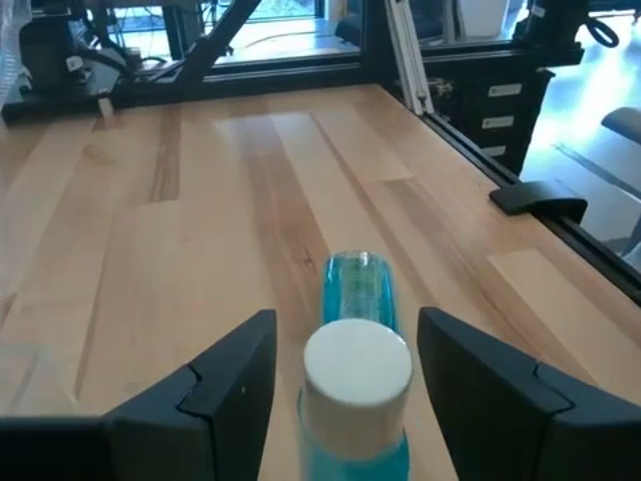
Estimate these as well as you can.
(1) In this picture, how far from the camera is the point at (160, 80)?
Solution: Roughly 47.5cm.
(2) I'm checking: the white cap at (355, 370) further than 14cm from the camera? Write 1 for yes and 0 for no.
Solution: 0
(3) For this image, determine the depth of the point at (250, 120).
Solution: It's roughly 43.9cm from the lens.
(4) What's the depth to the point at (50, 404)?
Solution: 18.1cm, roughly.
